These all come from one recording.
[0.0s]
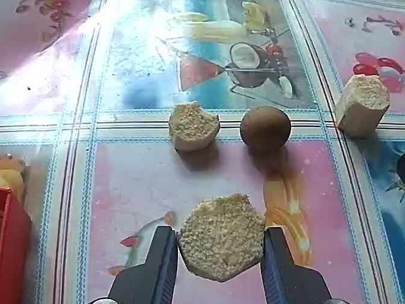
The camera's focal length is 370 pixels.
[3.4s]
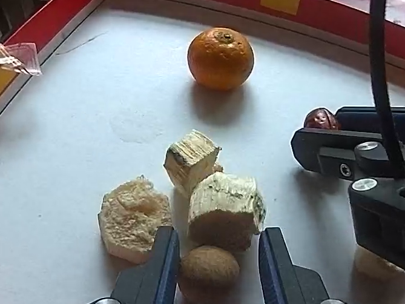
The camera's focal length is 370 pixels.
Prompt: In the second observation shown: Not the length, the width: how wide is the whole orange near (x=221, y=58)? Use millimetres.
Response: 33 mm

